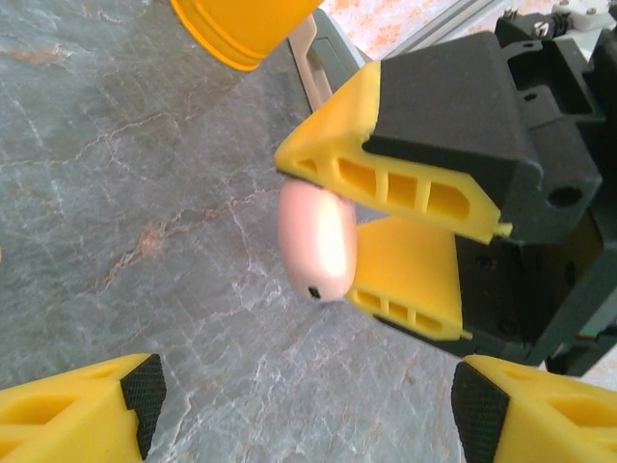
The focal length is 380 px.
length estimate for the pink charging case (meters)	0.035
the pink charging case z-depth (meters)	0.107
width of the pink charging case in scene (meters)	0.024
